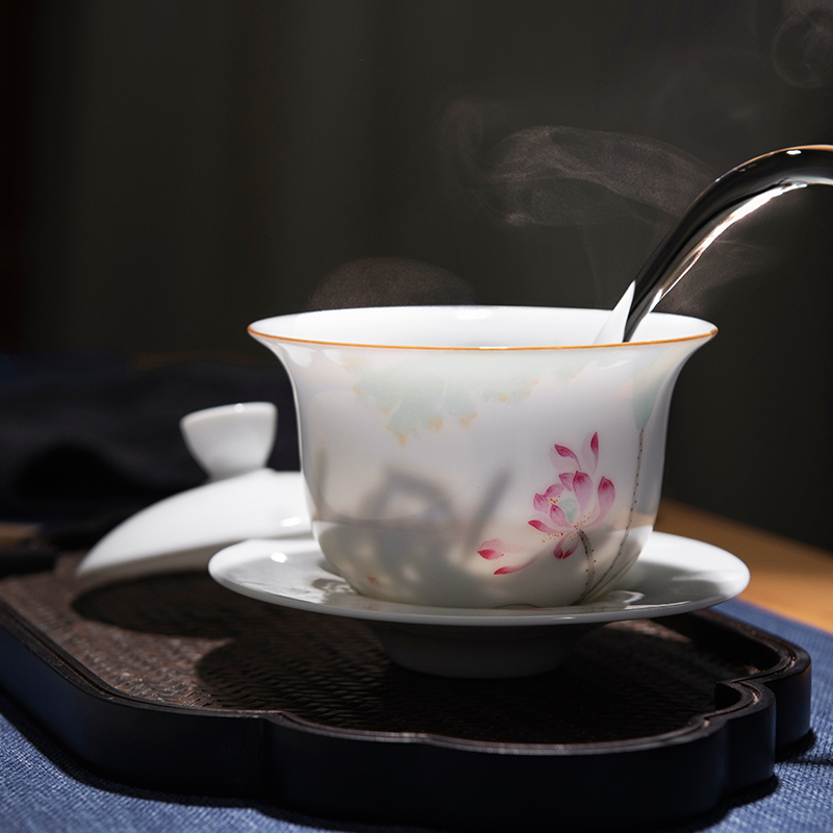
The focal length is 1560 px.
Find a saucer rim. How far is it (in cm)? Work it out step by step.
Location: (491, 615)
Opposite edges: (212, 578), (741, 590)
Span in pixels = √((741 − 212)² + (590 − 578)²) = 529 px
True span ≈ 10.3 cm
Depth = focal length × true span ÷ span in pixels = 1560 × 10.3 ÷ 529 = 30.4 cm
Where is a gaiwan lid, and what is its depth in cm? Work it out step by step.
Location: (211, 502)
Opposite edges: (91, 581), (276, 427)
Span in pixels = √((276 − 91)² + (581 − 427)²) = 241 px
True span ≈ 6.1 cm
Depth = focal length × true span ÷ span in pixels = 1560 × 6.1 ÷ 241 = 39.5 cm
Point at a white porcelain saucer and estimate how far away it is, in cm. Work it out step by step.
Location: (479, 628)
Opposite edges: (208, 570), (741, 590)
Span in pixels = √((741 − 208)² + (590 − 570)²) = 533 px
True span ≈ 11.2 cm
Depth = focal length × true span ÷ span in pixels = 1560 × 11.2 ÷ 533 = 32.8 cm
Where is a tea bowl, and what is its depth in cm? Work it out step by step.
Location: (480, 447)
Opposite edges: (299, 434), (661, 456)
Span in pixels = √((661 − 299)² + (456 − 434)²) = 363 px
True span ≈ 7.2 cm
Depth = focal length × true span ÷ span in pixels = 1560 × 7.2 ÷ 363 = 30.9 cm
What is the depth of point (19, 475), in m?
0.535
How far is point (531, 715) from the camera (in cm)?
30.9
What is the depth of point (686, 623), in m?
0.366
